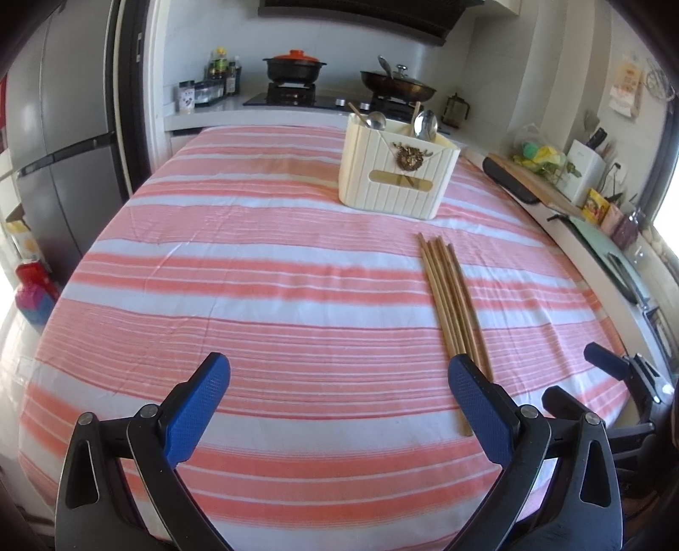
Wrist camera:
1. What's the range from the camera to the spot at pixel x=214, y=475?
4.8in from the camera.
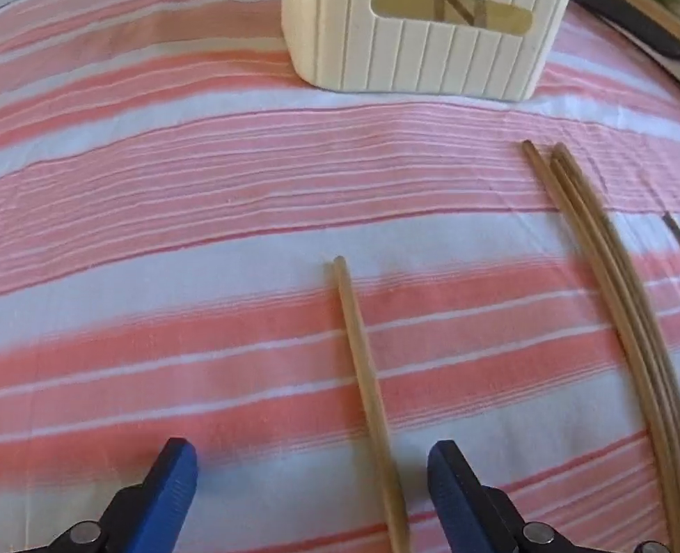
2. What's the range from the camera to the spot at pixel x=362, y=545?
4.0in from the camera.
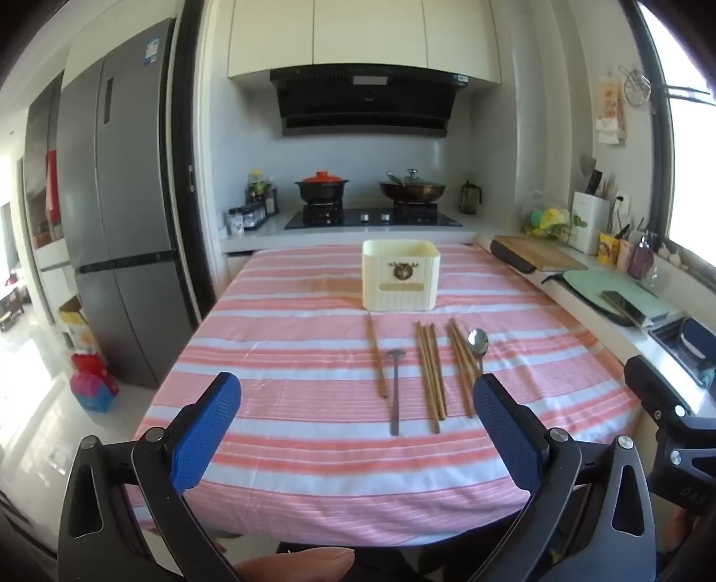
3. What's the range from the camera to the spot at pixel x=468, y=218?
50.9in from the camera.
